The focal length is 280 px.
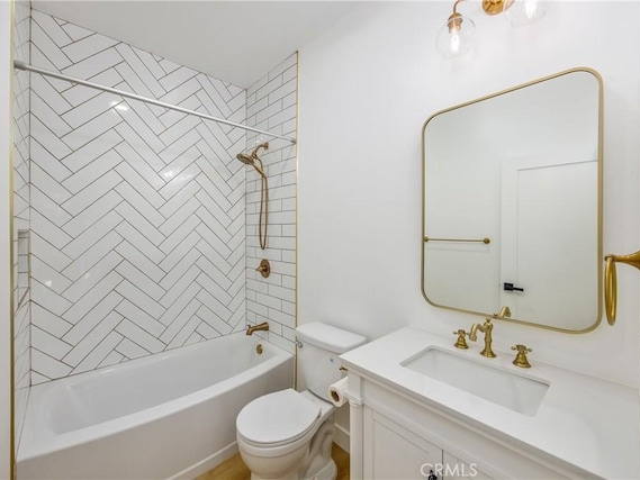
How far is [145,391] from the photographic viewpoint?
1.92 meters

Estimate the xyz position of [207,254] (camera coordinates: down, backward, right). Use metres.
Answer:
(0.12, -2.33, -0.96)

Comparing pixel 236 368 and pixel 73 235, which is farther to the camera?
pixel 236 368

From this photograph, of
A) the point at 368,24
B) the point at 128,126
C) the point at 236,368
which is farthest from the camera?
the point at 236,368

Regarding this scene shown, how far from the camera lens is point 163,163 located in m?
2.08

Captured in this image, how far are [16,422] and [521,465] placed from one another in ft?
6.22

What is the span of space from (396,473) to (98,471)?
1310 millimetres

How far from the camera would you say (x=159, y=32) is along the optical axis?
181cm

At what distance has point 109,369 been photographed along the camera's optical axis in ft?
5.99

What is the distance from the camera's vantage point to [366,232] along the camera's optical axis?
1.63 m

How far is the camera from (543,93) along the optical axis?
42.2 inches

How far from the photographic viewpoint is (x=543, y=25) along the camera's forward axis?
1.09 metres

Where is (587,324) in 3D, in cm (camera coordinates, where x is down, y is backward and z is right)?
(28, -99, 88)

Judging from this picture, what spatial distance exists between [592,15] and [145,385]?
2935 mm

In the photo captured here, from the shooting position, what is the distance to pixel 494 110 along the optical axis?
1184 mm

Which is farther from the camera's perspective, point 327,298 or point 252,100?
point 252,100

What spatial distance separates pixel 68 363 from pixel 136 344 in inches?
15.1

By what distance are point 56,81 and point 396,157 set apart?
2.13 meters

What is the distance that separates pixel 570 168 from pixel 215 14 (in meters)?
1.97

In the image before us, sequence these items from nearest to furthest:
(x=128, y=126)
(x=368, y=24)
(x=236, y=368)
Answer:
(x=368, y=24) < (x=128, y=126) < (x=236, y=368)

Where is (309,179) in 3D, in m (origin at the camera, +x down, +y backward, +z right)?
(-0.42, -1.96, -0.08)

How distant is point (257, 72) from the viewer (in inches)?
90.6

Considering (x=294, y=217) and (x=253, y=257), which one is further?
(x=253, y=257)
